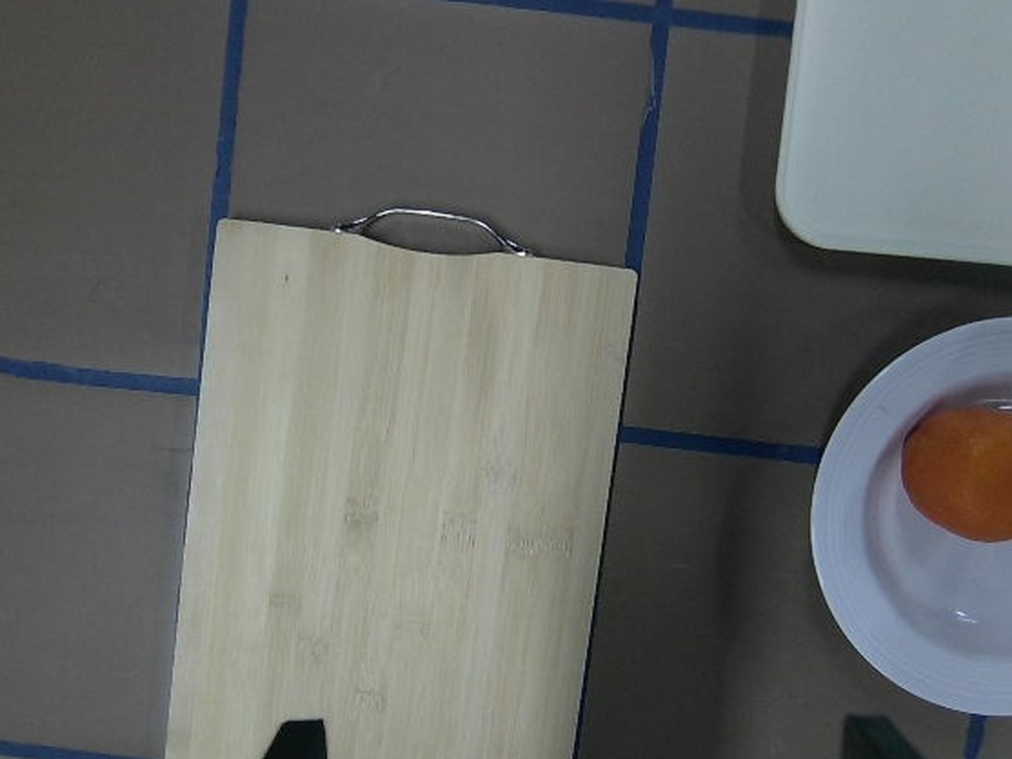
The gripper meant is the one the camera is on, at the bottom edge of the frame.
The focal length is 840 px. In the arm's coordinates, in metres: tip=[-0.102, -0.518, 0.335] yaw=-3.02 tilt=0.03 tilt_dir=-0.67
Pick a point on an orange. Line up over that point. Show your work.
Orange: pixel (982, 469)
Going straight down, the gripper lands at: (547, 489)
Offset right in the image: about 0.220 m
Offset up in the image: about 0.017 m
Image right, in the arm's axes = (cos(yaw), sin(yaw)) = (cos(-3.02), sin(-3.02)) = (-0.993, -0.121)
Image up, in the arm's axes = (-sin(yaw), cos(yaw)) = (0.121, -0.993)
Move = offset right * image right + offset up * image up = 0.220 * (-0.993, -0.121) + 0.017 * (0.121, -0.993) = (-0.216, -0.044) m
Goal = tip + move = (-0.102, -0.518) + (-0.216, -0.044) = (-0.318, -0.562) m
Length of the move = sqrt((-0.216)^2 + (-0.044)^2) = 0.220 m
Lined up before moving (within 0.02 m)? 0.220 >= 0.02, so no
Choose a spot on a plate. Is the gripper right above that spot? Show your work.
Plate: pixel (976, 625)
Going straight down, the gripper lands at: (547, 489)
Offset right in the image: about 0.251 m
Offset up in the image: about -0.081 m
Image right, in the arm's axes = (cos(yaw), sin(yaw)) = (cos(-3.02), sin(-3.02)) = (-0.993, -0.121)
Image up, in the arm's axes = (-sin(yaw), cos(yaw)) = (0.121, -0.993)
Move = offset right * image right + offset up * image up = 0.251 * (-0.993, -0.121) + (-0.081) * (0.121, -0.993) = (-0.259, 0.050) m
Goal = tip + move = (-0.102, -0.518) + (-0.259, 0.050) = (-0.361, -0.468) m
Length of the move = sqrt((-0.259)^2 + 0.050^2) = 0.264 m
Lined up (within 0.02 m)? 0.264 >= 0.02, so no
